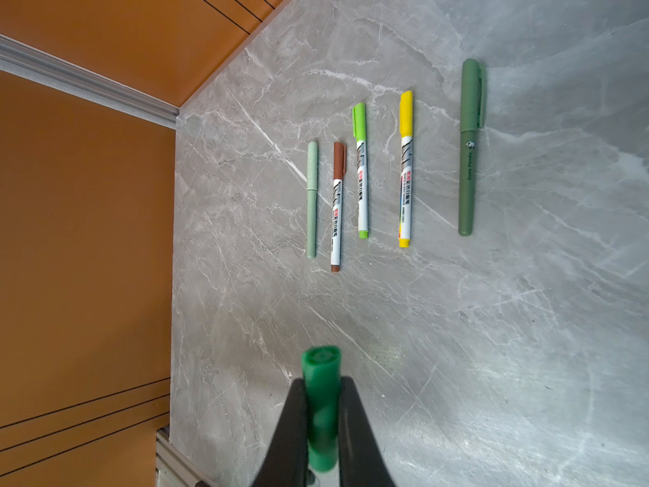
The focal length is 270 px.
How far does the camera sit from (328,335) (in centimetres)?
32.5

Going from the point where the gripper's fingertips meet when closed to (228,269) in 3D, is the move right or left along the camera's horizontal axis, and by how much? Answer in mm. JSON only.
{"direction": "left", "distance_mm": 169}

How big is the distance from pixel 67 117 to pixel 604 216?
0.846 meters

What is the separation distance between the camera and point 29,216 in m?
0.514

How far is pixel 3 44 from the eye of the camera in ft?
1.606

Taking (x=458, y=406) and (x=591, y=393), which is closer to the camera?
(x=591, y=393)

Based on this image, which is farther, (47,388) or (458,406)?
(47,388)

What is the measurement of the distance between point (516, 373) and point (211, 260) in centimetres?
48.3

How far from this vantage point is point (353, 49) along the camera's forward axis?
0.323 metres

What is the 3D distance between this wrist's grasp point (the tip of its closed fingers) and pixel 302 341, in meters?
0.266

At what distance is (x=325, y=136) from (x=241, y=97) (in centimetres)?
23.1

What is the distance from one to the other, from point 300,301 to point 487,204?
23.6cm

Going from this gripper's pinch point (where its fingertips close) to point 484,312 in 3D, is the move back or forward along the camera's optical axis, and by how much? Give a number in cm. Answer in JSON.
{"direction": "forward", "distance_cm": 12.5}

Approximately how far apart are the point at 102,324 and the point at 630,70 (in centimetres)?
82.7

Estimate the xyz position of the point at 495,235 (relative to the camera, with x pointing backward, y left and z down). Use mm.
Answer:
(-219, -137, -7)

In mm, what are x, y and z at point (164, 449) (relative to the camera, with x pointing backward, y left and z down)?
(-608, 351, 420)

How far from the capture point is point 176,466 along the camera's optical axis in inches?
22.18

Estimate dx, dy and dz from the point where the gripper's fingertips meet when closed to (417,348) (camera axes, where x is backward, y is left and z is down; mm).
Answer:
(-159, -86, 42)

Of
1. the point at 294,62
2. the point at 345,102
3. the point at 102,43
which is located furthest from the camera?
the point at 102,43

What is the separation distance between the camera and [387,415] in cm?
27.2

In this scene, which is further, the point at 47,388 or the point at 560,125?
the point at 47,388

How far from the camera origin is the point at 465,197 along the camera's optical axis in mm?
229

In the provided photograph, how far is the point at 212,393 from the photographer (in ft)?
1.616

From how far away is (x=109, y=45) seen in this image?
1.707 ft

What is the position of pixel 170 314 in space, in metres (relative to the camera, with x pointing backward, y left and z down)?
(-0.676, 0.380, 0.161)

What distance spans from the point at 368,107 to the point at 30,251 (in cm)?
65.8

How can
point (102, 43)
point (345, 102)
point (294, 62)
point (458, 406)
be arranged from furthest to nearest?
point (102, 43), point (294, 62), point (345, 102), point (458, 406)
